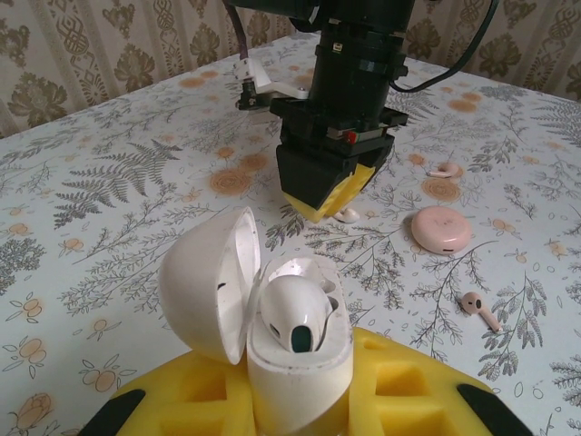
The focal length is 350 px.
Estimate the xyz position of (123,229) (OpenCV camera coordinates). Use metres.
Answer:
(-0.153, 0.010, 0.316)

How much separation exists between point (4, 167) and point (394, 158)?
43.1cm

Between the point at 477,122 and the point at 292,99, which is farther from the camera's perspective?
the point at 477,122

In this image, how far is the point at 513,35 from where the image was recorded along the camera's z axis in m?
0.58

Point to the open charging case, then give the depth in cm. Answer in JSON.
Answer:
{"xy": [272, 354], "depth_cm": 6.1}

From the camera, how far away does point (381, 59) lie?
0.756 feet

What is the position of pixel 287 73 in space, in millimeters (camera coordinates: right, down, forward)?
(-11, -243, 589)

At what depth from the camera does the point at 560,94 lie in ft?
1.93

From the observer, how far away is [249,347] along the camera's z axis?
64mm

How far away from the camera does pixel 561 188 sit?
0.37m

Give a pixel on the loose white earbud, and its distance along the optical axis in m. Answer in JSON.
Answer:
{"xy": [348, 215], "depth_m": 0.323}

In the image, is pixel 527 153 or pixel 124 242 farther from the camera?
pixel 527 153

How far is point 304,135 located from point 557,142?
386 millimetres

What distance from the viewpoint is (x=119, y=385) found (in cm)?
21.8

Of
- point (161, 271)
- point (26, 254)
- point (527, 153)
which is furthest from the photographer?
point (527, 153)

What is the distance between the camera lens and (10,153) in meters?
0.40

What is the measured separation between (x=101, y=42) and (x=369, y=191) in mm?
416

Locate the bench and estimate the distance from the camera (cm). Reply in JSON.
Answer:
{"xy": [136, 182], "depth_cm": 36.6}

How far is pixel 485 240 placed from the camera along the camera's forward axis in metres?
0.32

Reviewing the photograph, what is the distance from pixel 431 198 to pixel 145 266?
276 mm
